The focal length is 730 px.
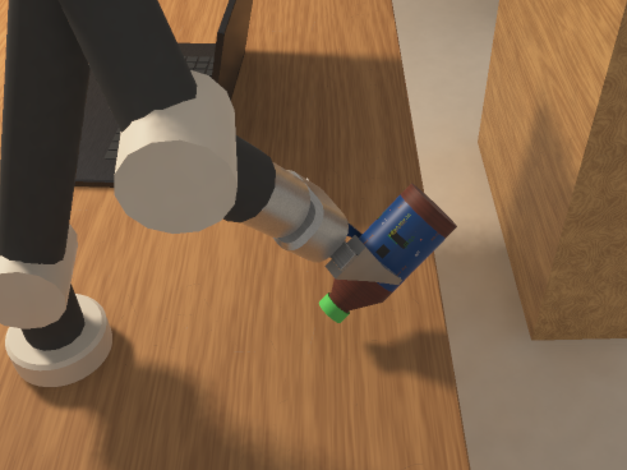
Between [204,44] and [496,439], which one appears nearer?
[204,44]

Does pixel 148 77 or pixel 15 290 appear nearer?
pixel 148 77

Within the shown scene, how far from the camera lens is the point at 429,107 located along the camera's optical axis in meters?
2.54

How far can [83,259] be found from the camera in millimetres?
845

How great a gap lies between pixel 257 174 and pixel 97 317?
32.1 centimetres

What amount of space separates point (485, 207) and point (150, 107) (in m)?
1.82

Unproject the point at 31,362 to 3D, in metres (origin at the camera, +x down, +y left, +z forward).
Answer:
(0.121, 0.268, 0.698)

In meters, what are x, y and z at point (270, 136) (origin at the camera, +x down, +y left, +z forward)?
(-0.138, 0.060, 1.010)

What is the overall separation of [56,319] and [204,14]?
770 mm

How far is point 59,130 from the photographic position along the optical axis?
54.3 centimetres

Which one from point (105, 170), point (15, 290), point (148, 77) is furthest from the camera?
point (105, 170)

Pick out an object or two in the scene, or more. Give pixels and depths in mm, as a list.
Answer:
- bottle (395, 248): 675 mm

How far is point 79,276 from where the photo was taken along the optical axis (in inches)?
32.53

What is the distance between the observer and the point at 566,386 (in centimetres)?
169.2

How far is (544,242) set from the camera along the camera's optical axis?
1.66m

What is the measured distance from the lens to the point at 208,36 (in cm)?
121.9

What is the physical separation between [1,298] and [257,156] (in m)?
0.29

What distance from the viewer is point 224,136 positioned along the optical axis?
0.45 metres
